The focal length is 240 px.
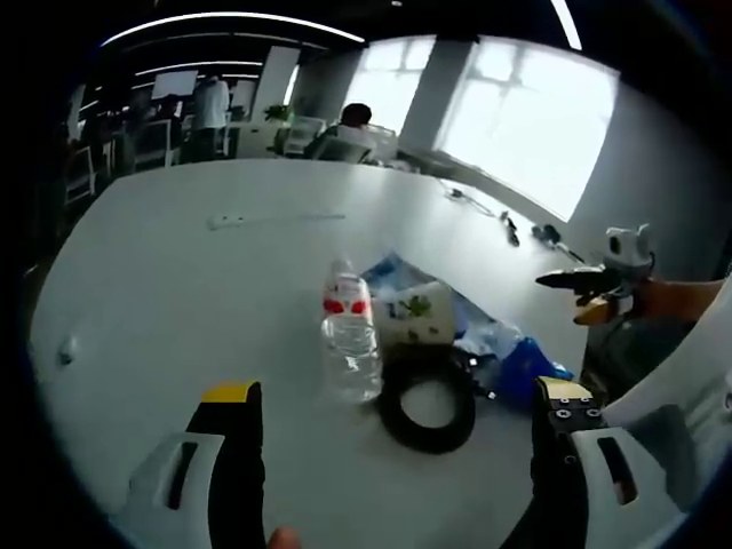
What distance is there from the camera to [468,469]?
0.553 ft

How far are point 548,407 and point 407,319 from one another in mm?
171

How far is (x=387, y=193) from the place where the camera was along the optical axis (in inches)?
31.05

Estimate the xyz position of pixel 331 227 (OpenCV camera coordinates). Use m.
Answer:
(-0.117, -0.110, 0.468)

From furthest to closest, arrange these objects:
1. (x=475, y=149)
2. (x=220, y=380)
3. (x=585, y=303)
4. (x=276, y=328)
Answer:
(x=475, y=149)
(x=585, y=303)
(x=276, y=328)
(x=220, y=380)

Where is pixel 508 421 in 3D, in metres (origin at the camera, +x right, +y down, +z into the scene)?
(0.137, 0.161, 0.222)

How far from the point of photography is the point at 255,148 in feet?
7.553

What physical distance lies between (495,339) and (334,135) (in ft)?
4.985

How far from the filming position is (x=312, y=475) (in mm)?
136

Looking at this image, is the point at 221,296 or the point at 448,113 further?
the point at 448,113

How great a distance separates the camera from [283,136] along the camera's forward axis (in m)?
2.545

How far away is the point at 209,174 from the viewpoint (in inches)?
21.56

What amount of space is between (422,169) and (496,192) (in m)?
0.790

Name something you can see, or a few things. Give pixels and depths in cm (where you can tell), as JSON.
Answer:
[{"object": "white table", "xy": [206, 263], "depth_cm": 27.4}, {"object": "blue tissue pack", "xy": [523, 366], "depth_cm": 23.3}, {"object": "white cup", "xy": [410, 313], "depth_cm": 23.7}, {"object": "black cable coil", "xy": [428, 404]}, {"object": "white power strip", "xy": [275, 217], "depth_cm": 43.4}, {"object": "clear water bottle", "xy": [350, 341]}]

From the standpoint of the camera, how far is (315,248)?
1.271 feet

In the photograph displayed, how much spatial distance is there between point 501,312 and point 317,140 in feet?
4.902

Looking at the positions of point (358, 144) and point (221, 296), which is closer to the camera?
point (221, 296)

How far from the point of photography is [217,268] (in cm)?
27.6
